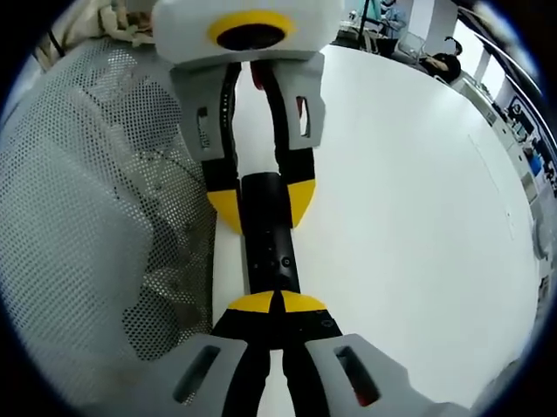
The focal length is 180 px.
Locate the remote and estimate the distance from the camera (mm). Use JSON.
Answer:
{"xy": [268, 248], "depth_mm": 142}

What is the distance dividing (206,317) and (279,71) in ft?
0.625

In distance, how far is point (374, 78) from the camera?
316mm

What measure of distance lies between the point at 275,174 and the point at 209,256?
0.325 ft

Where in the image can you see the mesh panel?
(95, 208)

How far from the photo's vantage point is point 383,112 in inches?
9.67

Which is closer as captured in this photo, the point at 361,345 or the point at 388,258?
the point at 361,345

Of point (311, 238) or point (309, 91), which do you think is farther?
point (311, 238)

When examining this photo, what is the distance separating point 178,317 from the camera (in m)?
0.127

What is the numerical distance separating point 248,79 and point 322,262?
33.9 centimetres

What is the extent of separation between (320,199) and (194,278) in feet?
0.461

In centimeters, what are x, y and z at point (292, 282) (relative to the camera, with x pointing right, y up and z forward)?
(1.1, -5.7, 13.3)

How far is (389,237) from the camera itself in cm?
15.5

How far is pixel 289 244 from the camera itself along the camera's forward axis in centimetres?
14.7

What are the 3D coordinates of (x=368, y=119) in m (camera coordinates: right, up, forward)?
(0.139, 0.137, 0.233)

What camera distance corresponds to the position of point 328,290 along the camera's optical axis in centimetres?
13.7

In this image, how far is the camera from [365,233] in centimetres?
15.8

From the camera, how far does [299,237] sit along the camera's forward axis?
0.518 ft

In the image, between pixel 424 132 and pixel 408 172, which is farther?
pixel 424 132
